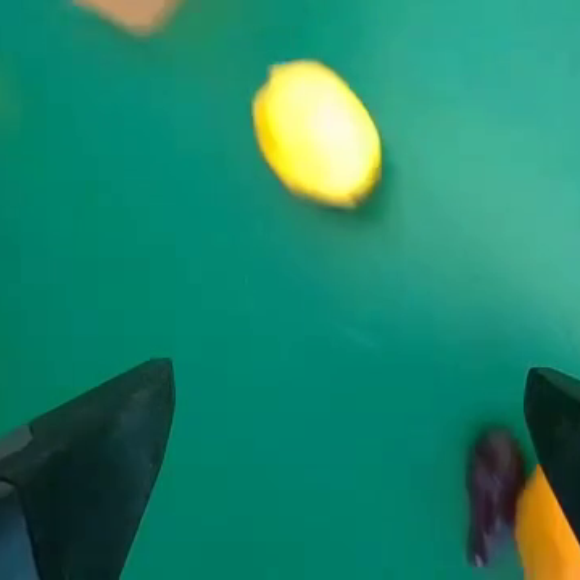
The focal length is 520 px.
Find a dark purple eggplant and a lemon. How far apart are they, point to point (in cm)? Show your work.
Dark purple eggplant: at (495, 477), depth: about 20.6 cm
Lemon: at (316, 131), depth: about 21.7 cm
Difference across the image: about 15.7 cm
Depth difference = 21.7 - 20.6 = 1.1 cm
Total distance = sqrt(difference across the image^2 + depth difference^2) = sqrt(15.7^2 + 1.1^2) = 15.7 cm
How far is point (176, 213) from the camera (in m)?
0.29
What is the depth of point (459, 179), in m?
0.23
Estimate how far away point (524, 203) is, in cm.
22.5
